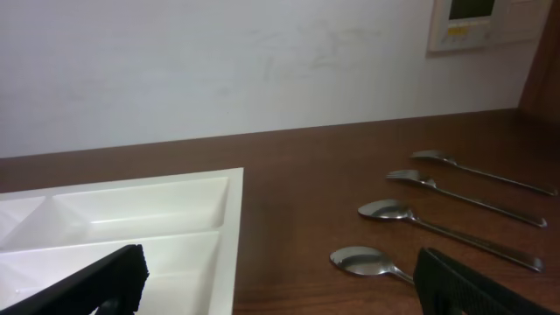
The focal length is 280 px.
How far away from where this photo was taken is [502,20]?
22.00 inches

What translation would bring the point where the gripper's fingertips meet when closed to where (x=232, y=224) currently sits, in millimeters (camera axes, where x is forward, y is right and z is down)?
(202, -47, 36)

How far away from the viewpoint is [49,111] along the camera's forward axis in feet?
1.930

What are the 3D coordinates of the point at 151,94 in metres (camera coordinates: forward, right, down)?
(0.584, -0.260, -0.129)

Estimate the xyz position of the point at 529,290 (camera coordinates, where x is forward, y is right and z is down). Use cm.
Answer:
(26.4, 23.6, 12.6)

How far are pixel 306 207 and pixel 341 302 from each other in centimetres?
14.5

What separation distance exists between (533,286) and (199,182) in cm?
37.7

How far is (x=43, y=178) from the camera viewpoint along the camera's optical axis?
1.728 ft

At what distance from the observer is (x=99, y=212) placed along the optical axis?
0.395m

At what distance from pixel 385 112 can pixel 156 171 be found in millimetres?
492

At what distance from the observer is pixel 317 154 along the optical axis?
0.525m

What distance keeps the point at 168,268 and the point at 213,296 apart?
4.53 inches

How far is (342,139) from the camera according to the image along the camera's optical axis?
22.50 inches

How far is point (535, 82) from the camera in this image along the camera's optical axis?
1.981 ft

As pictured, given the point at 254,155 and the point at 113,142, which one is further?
the point at 113,142

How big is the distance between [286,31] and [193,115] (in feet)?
0.844

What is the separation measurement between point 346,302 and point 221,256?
126 mm

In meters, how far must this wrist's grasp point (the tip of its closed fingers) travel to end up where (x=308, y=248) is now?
0.249

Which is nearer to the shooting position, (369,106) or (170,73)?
(170,73)

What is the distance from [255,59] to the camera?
1.854 ft

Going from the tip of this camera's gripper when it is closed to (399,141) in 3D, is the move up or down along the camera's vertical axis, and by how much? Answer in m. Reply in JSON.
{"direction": "up", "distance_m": 0.064}

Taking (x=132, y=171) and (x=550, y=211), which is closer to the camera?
(x=550, y=211)

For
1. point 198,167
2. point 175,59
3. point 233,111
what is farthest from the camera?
point 233,111

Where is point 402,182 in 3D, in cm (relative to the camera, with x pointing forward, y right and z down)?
(43.0, 18.9, 4.0)

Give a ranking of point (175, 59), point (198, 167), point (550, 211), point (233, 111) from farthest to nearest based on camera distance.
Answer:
1. point (233, 111)
2. point (175, 59)
3. point (198, 167)
4. point (550, 211)

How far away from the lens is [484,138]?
20.80 inches

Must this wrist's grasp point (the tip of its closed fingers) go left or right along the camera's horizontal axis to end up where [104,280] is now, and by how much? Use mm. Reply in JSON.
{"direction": "left", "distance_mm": 45}
